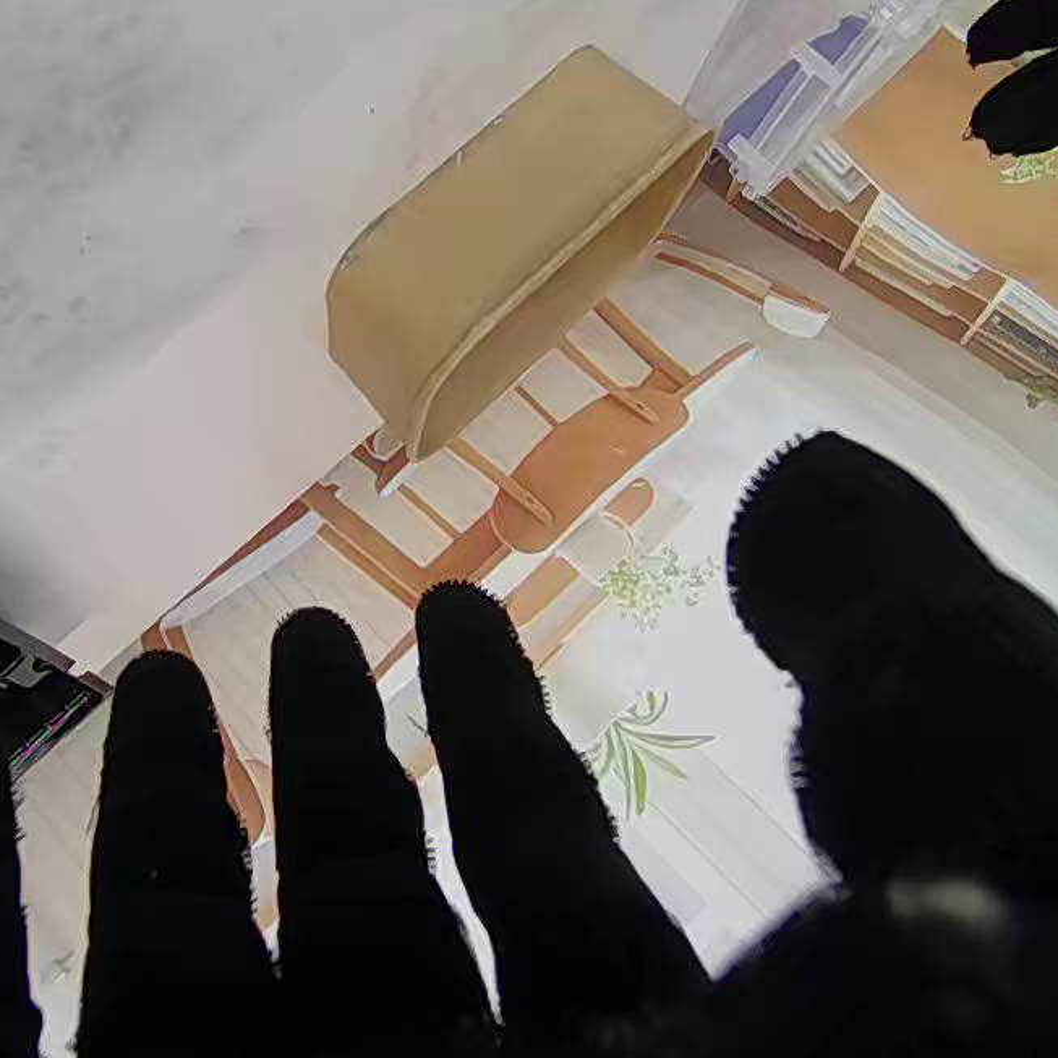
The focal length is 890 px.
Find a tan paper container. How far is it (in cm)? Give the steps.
Pixel: (499, 250)
Edges: (354, 382), (668, 99)
Span in the image = √((668 - 354)² + (382 - 99)²) = 423 px
Real span ≈ 15.7 cm
Distance from the camera = focal length · real span / span in the image = 890 · 15.7 / 423 = 33.0 cm
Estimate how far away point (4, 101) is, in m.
0.157
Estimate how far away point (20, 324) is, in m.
0.206
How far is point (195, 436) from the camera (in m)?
0.327
